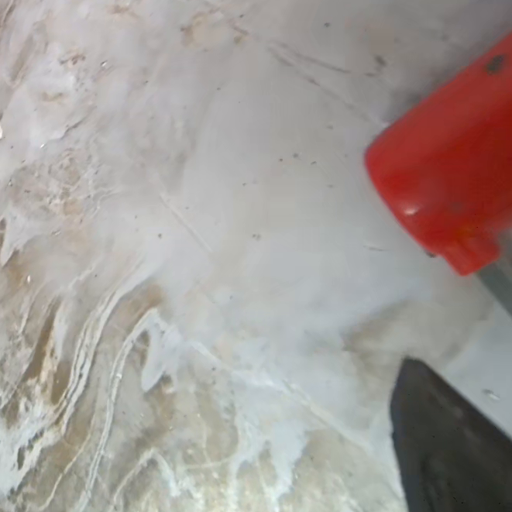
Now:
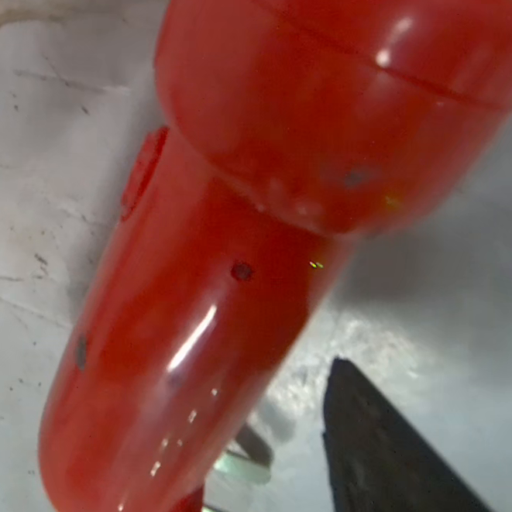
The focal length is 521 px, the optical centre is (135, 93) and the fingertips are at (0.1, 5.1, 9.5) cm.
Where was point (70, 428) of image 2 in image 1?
[449, 120]
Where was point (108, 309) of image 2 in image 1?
out of view
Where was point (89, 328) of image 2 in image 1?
[509, 50]
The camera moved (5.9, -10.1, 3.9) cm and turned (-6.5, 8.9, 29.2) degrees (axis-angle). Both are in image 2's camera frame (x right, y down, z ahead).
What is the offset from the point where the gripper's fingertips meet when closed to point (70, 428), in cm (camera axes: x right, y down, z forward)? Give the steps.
Match in image 1: (449, 120)
Lens distortion: small
Corrected for the turn = (449, 120) rotated by (6.5, -8.9, -29.2) degrees = (316, -65)
Disparity in y = -65 - 428 = -493 px
Pixels from centre = -65 - 93 = -158 px
Depth = (focal length * move down - pixels from centre * move ahead) / disparity = (521 * (-10.1) - (-158) * 3.9) / (-493) = (-5262.1 - (-616.2)) / (-493) = -4645.9 / (-493) = 9.4 cm
Right of the camera ≈ -1.2 cm
Down from the camera ≈ 5.6 cm
From the fingertips = (right, down, depth) - fingertips = (-1.2, 5.6, 9.4) - (0.1, 5.1, 9.5) = (-1.3, 0.5, -0.1) cm
Between the fingers? yes
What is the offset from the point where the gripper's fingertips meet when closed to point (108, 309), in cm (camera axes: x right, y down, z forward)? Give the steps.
Match in image 1: out of view, so can't triangulate
Depth by eye ≈ 8.9 cm
Right of the camera ≈ -0.5 cm
Down from the camera ≈ 3.4 cm
From the fingertips = (right, down, depth) - fingertips = (-0.5, 3.4, 8.9) - (0.1, 5.1, 9.5) = (-0.6, -1.7, -0.6) cm
Between the fingers? maybe
